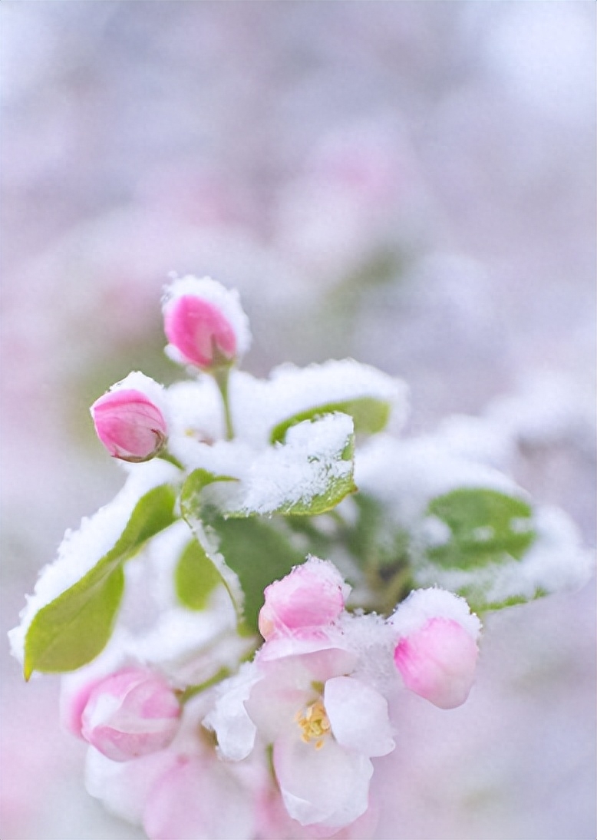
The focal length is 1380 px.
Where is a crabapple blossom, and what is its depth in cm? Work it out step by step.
Pixel: (311, 729)
Edge pixels: (269, 643), (355, 819)
Size in the image = √((355 − 269)² + (819 − 643)²) = 196 px
Real size ≈ 2.7 cm
Distance from the camera = focal length × real size / size in the image = 1380 × 2.7 / 196 = 19.0 cm
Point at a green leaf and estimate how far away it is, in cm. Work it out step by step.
Pixel: (94, 596)
Edge pixels: (28, 678), (170, 488)
Size in the image = √((170 − 28)² + (678 − 488)²) = 237 px
Real size ≈ 3.5 cm
Distance from the camera = focal length × real size / size in the image = 1380 × 3.5 / 237 = 20.4 cm
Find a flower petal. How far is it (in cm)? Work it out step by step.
Pixel: (321, 781)
Edge pixels: (274, 749), (365, 810)
Size in the image = √((365 − 274)² + (810 − 749)²) = 110 px
Real size ≈ 1.5 cm
Distance from the camera = focal length × real size / size in the image = 1380 × 1.5 / 110 = 18.8 cm
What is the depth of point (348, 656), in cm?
19.0
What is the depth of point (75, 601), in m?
0.201
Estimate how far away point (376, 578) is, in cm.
20.6
